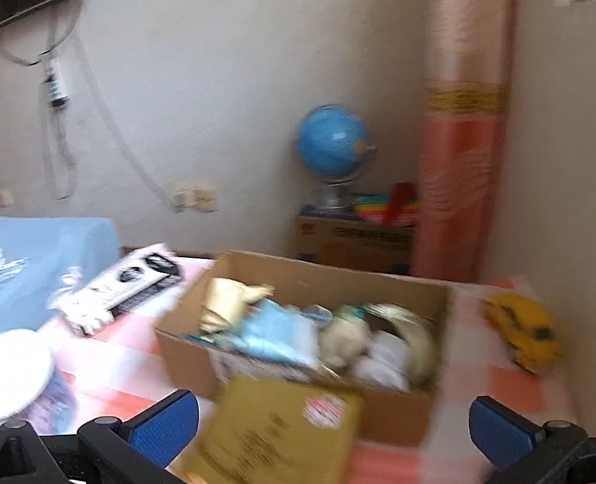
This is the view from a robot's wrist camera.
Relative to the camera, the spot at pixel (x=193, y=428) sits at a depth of 119 millimetres.
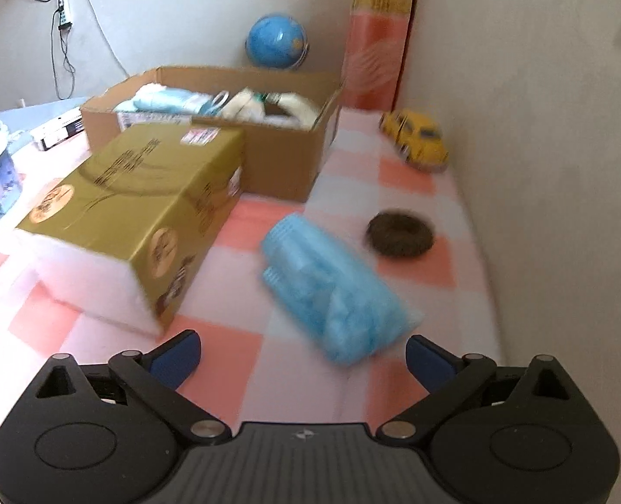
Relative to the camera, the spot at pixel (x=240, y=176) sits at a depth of 224 millimetres.
